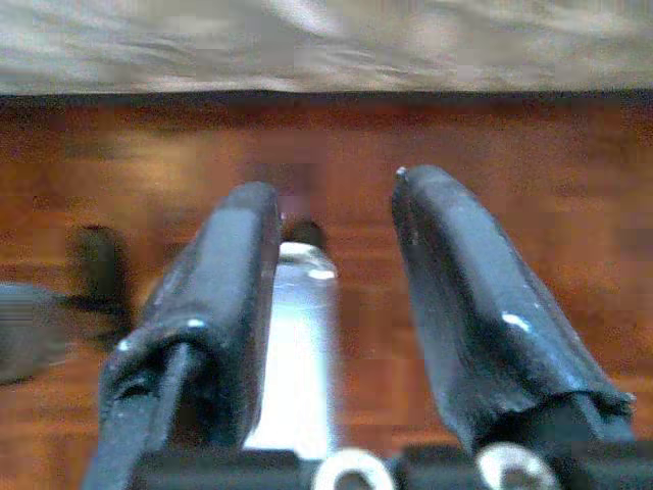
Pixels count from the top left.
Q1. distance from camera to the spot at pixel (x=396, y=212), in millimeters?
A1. 95 mm.

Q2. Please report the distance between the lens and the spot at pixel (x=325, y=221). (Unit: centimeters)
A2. 64.5 cm.

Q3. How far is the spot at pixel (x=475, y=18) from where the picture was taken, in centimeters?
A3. 30.3 cm.

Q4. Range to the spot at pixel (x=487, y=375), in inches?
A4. 2.4 in.

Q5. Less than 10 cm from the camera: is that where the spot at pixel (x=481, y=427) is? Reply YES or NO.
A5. YES.

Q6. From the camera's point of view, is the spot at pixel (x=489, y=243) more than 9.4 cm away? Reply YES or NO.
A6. NO.

